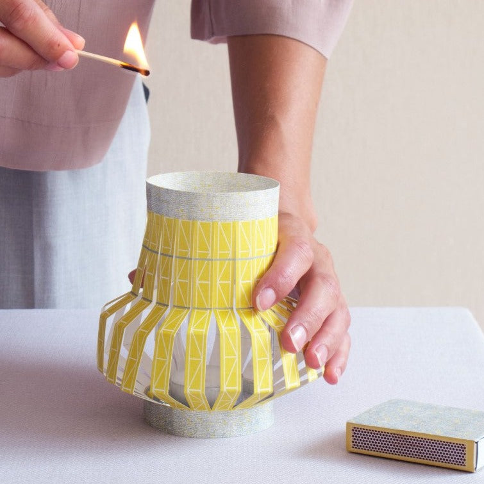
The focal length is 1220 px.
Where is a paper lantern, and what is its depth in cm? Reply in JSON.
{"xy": [203, 309], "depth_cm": 79.3}
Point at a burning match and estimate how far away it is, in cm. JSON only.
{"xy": [113, 62], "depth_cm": 77.3}
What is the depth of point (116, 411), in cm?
85.0
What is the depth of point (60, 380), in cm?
90.2
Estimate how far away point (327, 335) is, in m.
0.846
